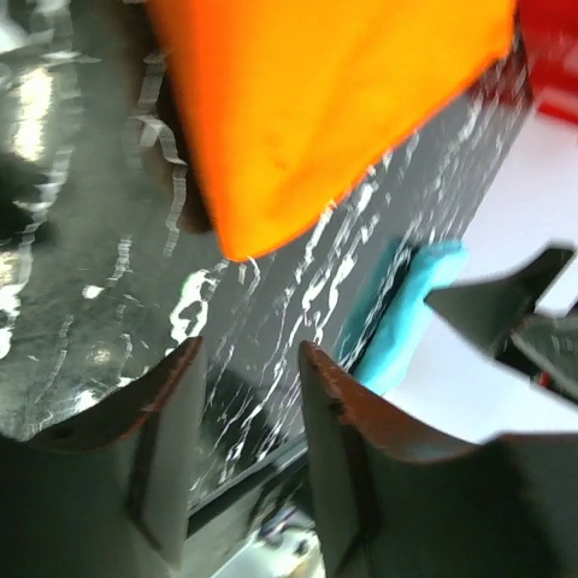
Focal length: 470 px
Question: How far to the left or right of where the gripper is pointing is the orange cloth at (296, 90)? Use centimeters.
Answer: right 1.4 cm

Question: If I'm looking through this camera, how far away is the orange cloth at (296, 90)? Use centimeters.
Answer: 15.3 cm

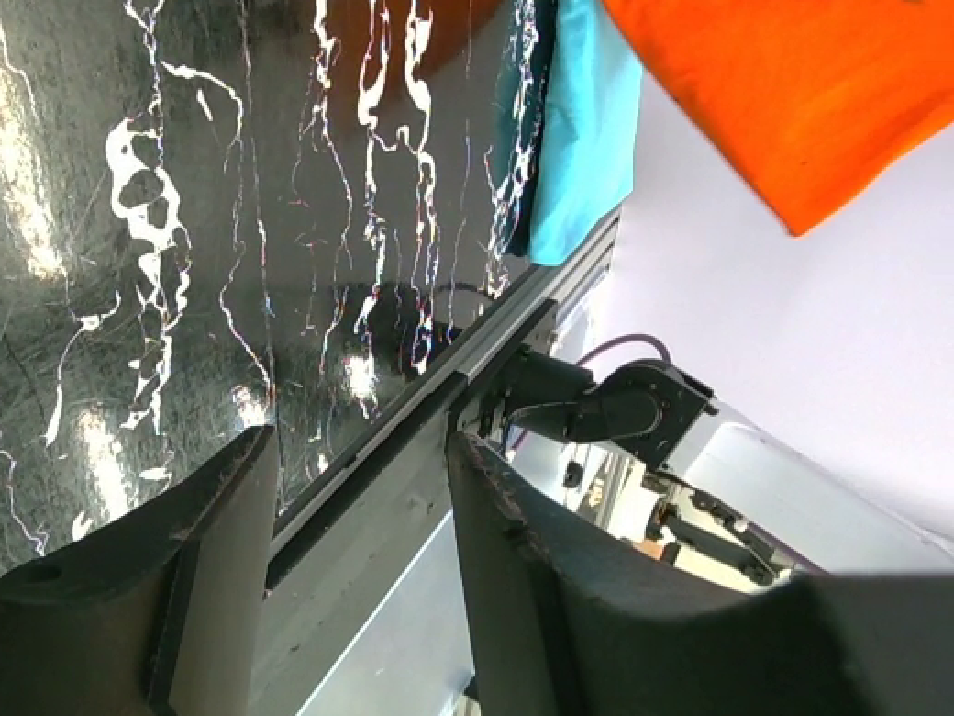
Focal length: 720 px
Question: How far to the left or right of where the gripper is pointing is the orange cloth at (795, 22)? Use centimeters.
Answer: right 24.8 cm

Question: If I'm looking through this camera, how far away is the orange cloth at (795, 22)? Use centimeters.
Answer: 41.5 cm

